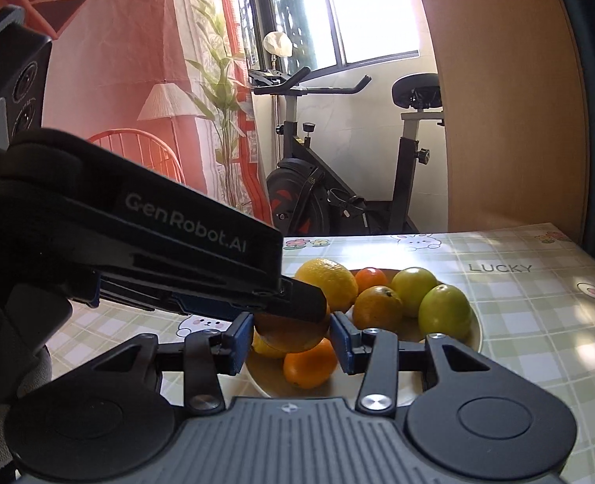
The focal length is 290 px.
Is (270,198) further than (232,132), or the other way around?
(270,198)

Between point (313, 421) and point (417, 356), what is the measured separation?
0.048 meters

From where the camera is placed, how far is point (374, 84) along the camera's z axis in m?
1.164

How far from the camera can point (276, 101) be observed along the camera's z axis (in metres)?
1.590

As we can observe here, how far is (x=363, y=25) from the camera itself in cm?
119.8

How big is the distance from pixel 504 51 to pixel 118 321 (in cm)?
76.2

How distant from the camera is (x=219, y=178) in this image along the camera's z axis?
3.423 ft

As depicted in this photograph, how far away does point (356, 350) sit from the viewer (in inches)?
3.69

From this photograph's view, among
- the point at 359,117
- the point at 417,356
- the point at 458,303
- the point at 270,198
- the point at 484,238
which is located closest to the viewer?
the point at 417,356

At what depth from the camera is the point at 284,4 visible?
1.437 m

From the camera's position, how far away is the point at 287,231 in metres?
1.427

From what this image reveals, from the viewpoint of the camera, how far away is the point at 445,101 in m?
0.481

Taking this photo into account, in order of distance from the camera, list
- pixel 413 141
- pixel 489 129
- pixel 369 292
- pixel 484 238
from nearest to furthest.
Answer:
1. pixel 369 292
2. pixel 484 238
3. pixel 489 129
4. pixel 413 141

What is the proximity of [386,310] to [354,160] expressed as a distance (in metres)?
1.301

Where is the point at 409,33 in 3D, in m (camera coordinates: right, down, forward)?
(0.550, -1.004, 1.074)

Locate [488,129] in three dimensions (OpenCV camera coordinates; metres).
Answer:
(0.363, -0.213, 0.440)

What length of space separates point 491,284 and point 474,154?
12.85 inches

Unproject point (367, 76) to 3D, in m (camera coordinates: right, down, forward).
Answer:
(0.294, -0.687, 1.057)

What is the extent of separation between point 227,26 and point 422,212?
3.942ft

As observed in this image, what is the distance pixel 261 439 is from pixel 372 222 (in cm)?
109.7

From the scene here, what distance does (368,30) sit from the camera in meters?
1.197

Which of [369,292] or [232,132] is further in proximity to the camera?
[232,132]

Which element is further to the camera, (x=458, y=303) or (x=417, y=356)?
(x=458, y=303)
